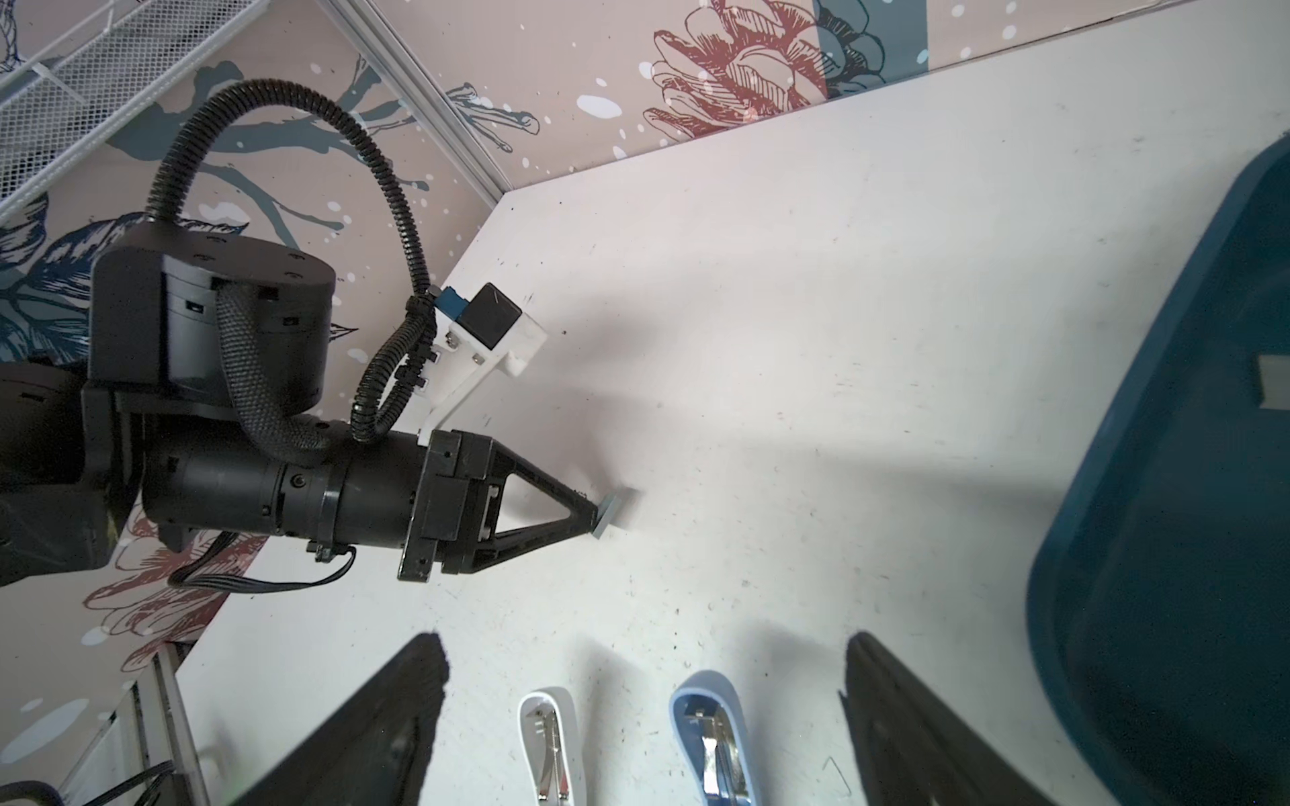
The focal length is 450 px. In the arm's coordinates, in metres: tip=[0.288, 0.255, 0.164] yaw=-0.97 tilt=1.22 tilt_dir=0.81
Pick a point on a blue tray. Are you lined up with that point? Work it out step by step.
Blue tray: at (1157, 600)
Spot straight below the gripper: (812, 727)
Gap right in the image ≈ 0.130 m
Gap up in the image ≈ 0.027 m
Image right, in the arm's axes = (cos(yaw), sin(yaw)) = (cos(-0.97), sin(-0.97)) = (0.565, -0.825)
Image up, in the arm's axes = (-sin(yaw), cos(yaw)) = (0.825, 0.565)
Move = gap right × image right + gap up × image up = 0.130 × (0.565, -0.825) + 0.027 × (0.825, 0.565) = (0.096, -0.092) m
Goal = tip + move = (0.288, 0.255) + (0.096, -0.092) = (0.384, 0.163) m
Distance to move = √(0.096² + (-0.092)²) = 0.133 m
Lined up (within 0.02 m)? 0.133 ≥ 0.02, so no
